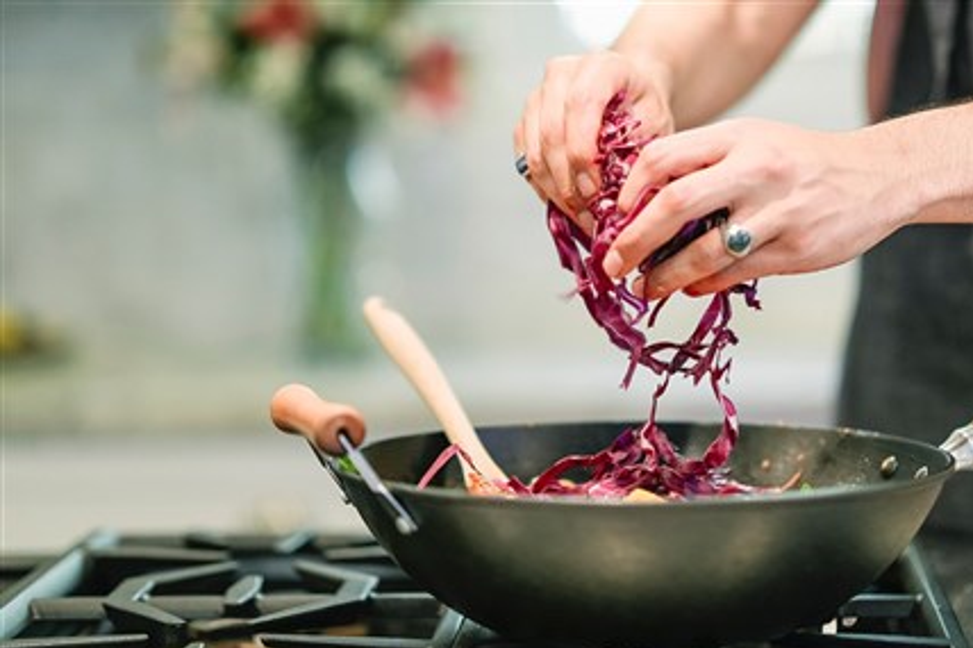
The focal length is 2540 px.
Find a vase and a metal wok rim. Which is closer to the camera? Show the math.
Vase: at (328, 244), depth ≈ 291.1 cm
Metal wok rim: at (701, 499), depth ≈ 129.4 cm
Compare the depths: 129.4 < 291.1
Answer: metal wok rim
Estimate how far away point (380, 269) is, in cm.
319.9
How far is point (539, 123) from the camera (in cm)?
153.5
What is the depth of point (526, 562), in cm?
125.0
